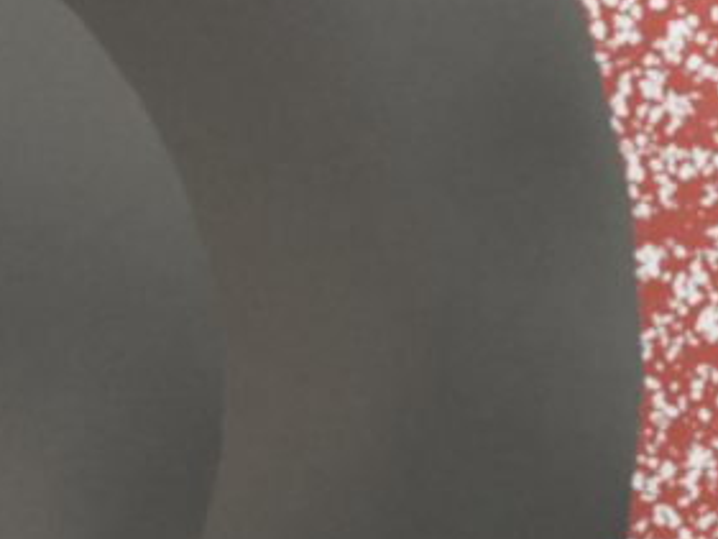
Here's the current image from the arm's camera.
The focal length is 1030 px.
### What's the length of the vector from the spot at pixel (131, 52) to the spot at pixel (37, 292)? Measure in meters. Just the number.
0.04

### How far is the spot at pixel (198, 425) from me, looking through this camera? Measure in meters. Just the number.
0.15

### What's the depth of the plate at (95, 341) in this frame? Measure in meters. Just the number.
0.14

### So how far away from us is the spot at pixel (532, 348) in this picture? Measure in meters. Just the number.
0.13

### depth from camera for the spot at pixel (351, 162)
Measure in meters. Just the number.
0.13

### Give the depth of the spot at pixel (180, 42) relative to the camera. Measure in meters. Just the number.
0.14

